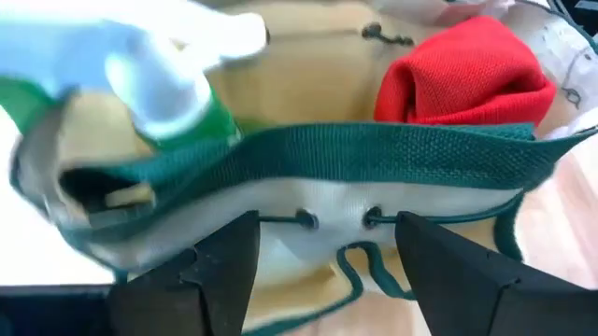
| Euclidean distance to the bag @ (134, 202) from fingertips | 2.6 inches |
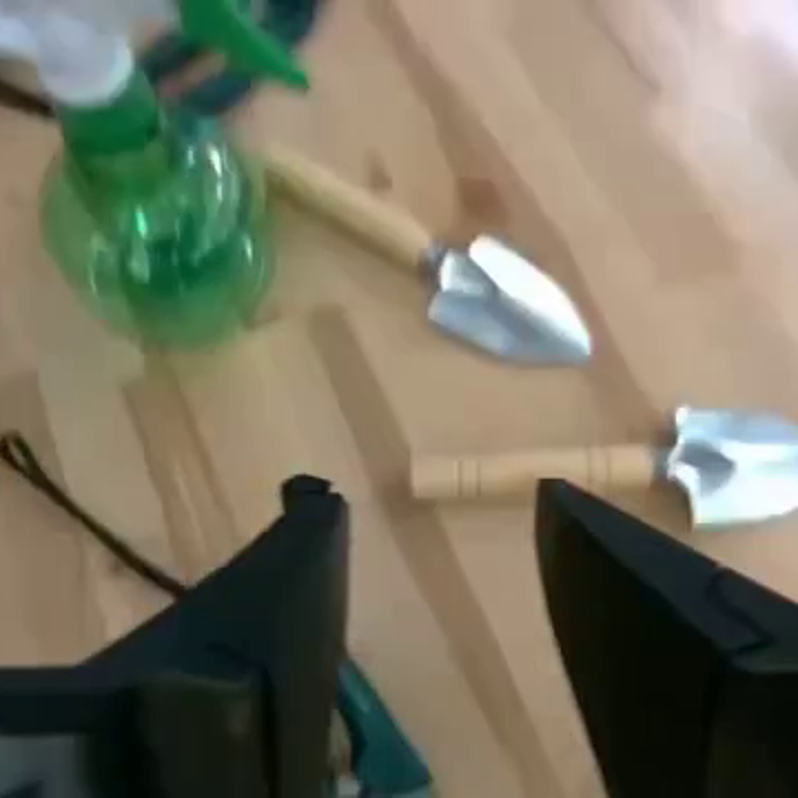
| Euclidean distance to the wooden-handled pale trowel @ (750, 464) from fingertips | 8.8 inches |
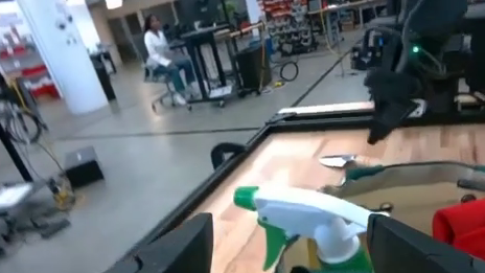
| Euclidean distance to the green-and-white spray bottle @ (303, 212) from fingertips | 3.7 inches |
